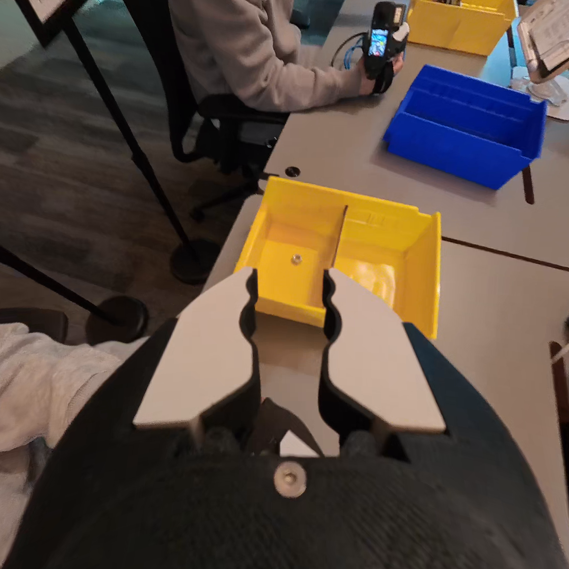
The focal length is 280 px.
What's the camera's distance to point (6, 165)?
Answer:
around 159.8 centimetres
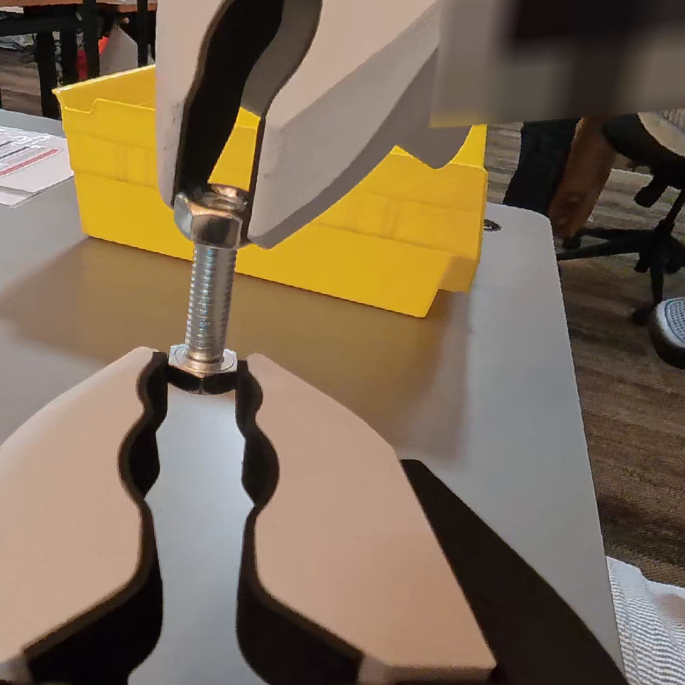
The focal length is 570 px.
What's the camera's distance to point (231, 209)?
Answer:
around 11.5 centimetres
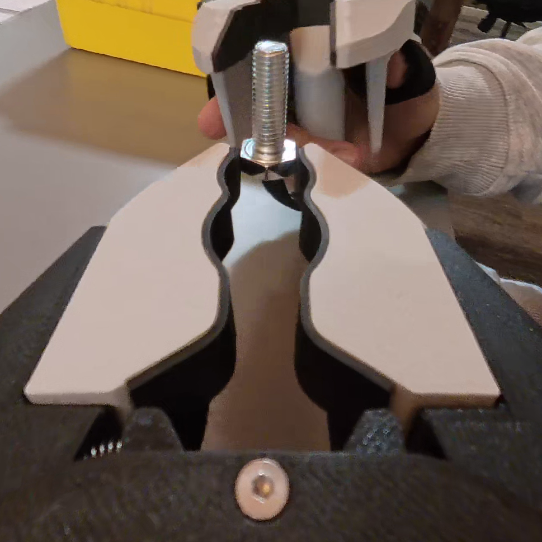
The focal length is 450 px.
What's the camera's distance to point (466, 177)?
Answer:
around 30.4 centimetres
